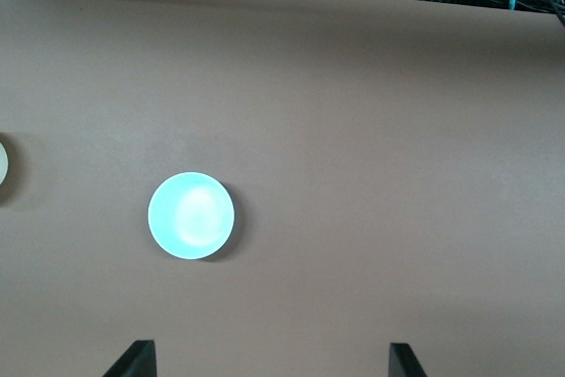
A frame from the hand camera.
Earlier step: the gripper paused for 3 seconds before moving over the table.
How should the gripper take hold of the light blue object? Gently, by its rim
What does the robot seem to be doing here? It seems to be positioning its open gripper over a tabletop, perhaps to pick up a round dish-like item.
how much further forward from the jaw tips to the blue bowl @ (190, 216)
No need to be exact. Use a full sentence. The approach depth from the fingertips to the blue bowl @ (190, 216) is about 421 mm.
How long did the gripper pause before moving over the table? 3 seconds
how far sideways is the blue bowl @ (190, 216) from the tool tip
No need to be exact. Use a full sentence. The left/right gap between the gripper fingers and the blue bowl @ (190, 216) measures 149 mm left.
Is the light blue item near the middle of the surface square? No, the light blue item is round.
